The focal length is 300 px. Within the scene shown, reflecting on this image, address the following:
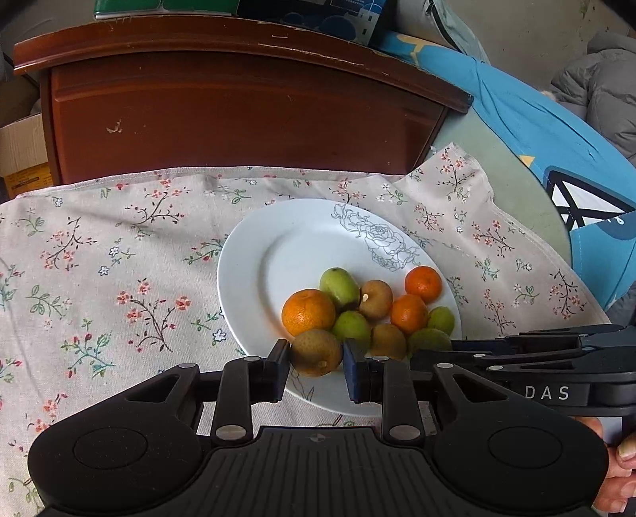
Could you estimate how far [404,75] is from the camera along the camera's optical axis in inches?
9.60

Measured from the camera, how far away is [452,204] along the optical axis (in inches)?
14.37

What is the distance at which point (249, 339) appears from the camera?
171mm

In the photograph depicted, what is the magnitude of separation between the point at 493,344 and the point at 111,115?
0.342 meters

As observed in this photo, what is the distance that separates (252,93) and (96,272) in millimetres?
196

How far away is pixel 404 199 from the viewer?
35.7cm

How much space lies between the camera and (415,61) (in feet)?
1.184

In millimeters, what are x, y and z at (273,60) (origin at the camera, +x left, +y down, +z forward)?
(37, -181, 200)

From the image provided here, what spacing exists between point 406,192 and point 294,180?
163 millimetres

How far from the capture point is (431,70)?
1.132 feet

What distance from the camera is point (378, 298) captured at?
8.16 inches

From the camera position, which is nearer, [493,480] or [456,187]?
[493,480]

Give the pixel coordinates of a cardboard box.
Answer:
(22, 151)

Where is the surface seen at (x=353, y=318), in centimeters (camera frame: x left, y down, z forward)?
(-2.3, 2.8, 18.6)

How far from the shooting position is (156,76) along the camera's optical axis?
0.557 feet

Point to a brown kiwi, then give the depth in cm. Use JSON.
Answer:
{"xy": [316, 352], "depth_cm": 15.3}

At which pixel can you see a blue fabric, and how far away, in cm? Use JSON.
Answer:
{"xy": [537, 131], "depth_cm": 23.9}

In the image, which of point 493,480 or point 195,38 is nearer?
point 493,480

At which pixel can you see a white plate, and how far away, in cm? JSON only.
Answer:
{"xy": [254, 263], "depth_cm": 21.8}

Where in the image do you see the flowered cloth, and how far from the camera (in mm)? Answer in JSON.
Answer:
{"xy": [99, 259], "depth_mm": 184}

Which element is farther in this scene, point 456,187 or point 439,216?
point 439,216

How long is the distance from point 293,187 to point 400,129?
0.501ft

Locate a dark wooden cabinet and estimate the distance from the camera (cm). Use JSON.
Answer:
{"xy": [239, 107], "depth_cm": 22.8}
